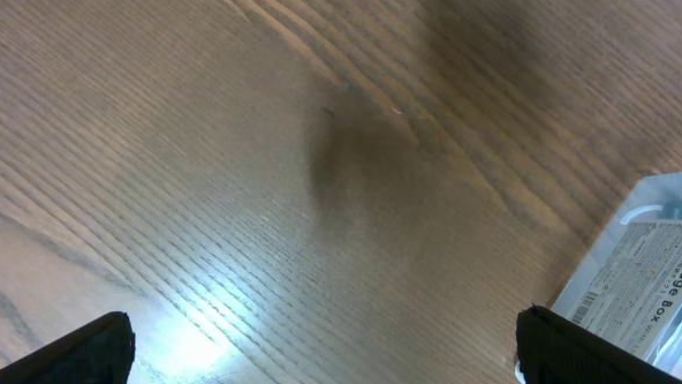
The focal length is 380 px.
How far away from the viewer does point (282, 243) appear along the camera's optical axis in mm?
241

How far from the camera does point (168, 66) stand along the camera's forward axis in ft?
0.78

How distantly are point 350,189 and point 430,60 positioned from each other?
0.10m

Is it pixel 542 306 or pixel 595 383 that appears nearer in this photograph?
pixel 595 383

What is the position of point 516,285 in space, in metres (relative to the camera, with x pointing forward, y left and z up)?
(0.250, -0.117, -0.062)

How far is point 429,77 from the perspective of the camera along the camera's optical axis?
24.8 centimetres

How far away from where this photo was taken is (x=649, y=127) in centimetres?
25.7

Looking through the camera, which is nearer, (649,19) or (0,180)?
(0,180)

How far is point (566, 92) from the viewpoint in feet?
0.83

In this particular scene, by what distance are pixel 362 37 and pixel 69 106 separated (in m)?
0.19

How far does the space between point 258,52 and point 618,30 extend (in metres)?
0.24

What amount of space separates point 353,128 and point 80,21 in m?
0.19

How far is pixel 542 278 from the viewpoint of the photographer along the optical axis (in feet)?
0.82

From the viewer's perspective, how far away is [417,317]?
24.5 cm

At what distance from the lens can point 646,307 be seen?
0.18m

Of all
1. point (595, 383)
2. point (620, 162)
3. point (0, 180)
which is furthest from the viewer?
point (620, 162)

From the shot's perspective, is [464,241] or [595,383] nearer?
[595,383]

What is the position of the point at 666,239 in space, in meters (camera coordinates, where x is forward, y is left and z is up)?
(0.198, -0.172, -0.025)

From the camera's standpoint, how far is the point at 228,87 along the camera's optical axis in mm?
241

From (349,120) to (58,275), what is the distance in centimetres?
21.0

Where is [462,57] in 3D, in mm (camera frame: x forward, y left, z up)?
(250, -81, 90)

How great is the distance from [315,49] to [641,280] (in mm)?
227

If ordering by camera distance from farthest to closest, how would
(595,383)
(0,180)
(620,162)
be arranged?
(620,162), (0,180), (595,383)
